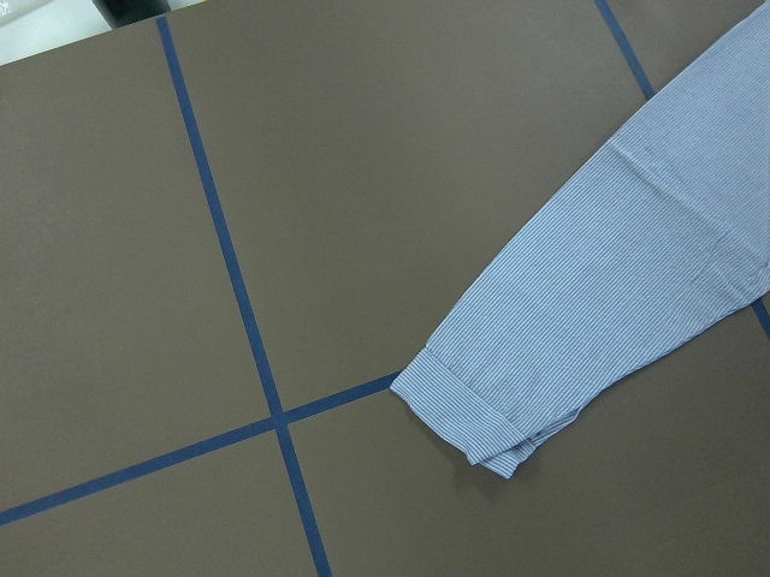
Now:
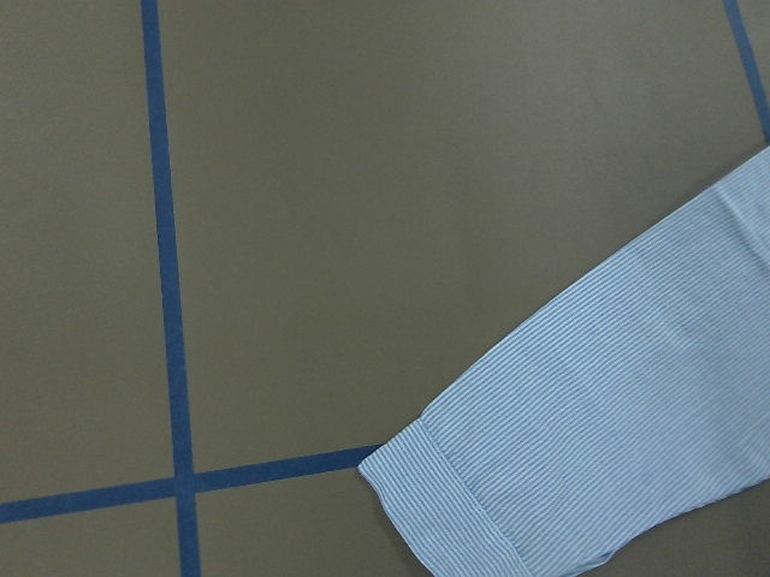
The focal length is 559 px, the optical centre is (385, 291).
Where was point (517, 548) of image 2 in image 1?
[507, 417]
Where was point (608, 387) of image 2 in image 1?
[554, 300]
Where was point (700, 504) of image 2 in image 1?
[638, 367]
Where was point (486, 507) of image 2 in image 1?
[482, 396]
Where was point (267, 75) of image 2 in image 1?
[276, 141]
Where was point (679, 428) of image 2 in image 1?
[613, 318]
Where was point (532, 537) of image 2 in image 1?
[518, 411]
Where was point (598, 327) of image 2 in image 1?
[540, 260]
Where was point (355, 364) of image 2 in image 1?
[374, 320]
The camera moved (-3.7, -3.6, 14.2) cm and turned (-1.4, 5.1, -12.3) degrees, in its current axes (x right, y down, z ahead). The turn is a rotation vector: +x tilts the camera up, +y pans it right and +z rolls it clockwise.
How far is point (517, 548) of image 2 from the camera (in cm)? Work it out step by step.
Same point in image 1: (507, 417)
Lens distortion: small
Without the rotation = (507, 417) rotated by (1.4, -5.1, 12.3) degrees = (428, 419)
Disparity in y = 419 - 548 = -129 px
Pixels from centre = 419 - 291 = 128 px
Depth = (focal length · move down - pixels from centre · move ahead) / disparity = (559 · (-3.6) - 128 · 14.2) / (-129) = (-2012.4 - 1817.6) / (-129) = -3830 / (-129) = 29.7 cm
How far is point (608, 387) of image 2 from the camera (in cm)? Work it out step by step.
Same point in image 1: (554, 300)
Lens distortion: small
Without the rotation = (554, 300) rotated by (1.4, -5.1, 12.3) degrees = (497, 316)
Disparity in x = 497 - 608 = -111 px
Pixels from centre = 497 - 385 = 112 px
Depth = (focal length · move right - pixels from centre · move ahead) / disparity = (559 · (-3.7) - 112 · 14.2) / (-111) = (-2068.3 - 1590.4) / (-111) = -3658.7 / (-111) = 33.0 cm
